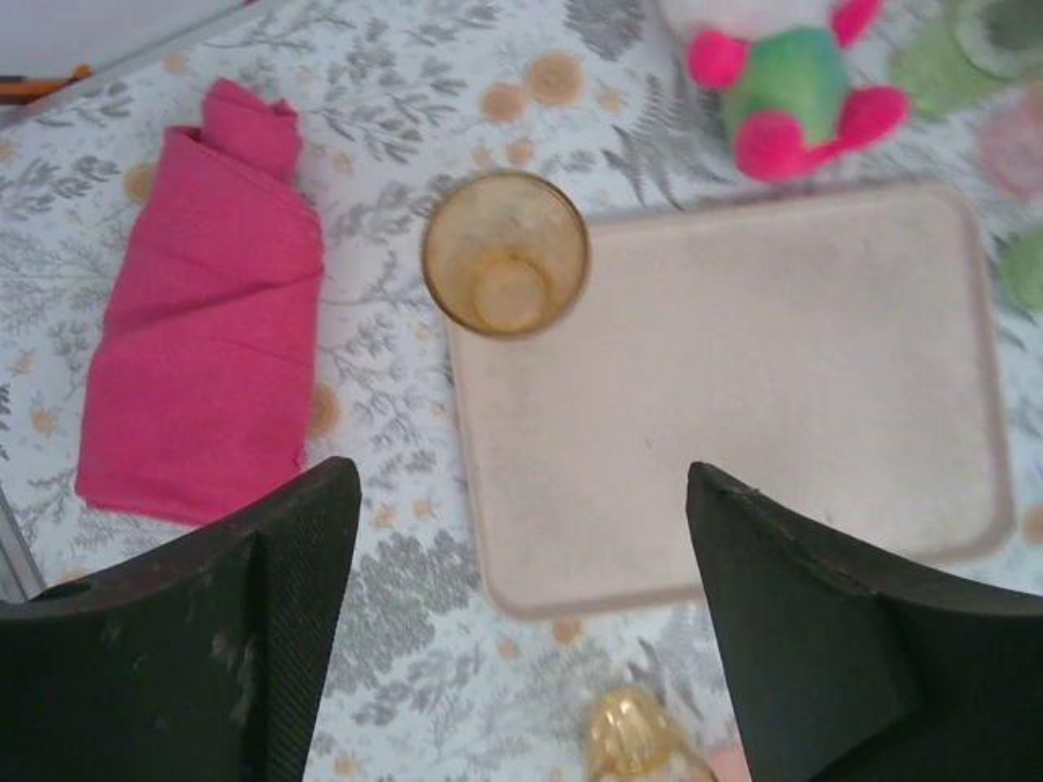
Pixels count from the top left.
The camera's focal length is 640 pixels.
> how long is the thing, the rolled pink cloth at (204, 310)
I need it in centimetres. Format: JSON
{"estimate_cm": 27.6}
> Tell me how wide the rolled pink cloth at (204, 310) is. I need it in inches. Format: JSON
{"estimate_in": 4.9}
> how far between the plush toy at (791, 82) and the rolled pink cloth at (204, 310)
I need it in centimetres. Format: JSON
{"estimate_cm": 38.3}
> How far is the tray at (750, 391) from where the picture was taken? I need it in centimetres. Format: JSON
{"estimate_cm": 45.4}
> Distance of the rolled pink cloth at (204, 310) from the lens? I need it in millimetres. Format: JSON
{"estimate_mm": 378}
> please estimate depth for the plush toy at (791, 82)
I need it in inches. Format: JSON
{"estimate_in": 15.4}
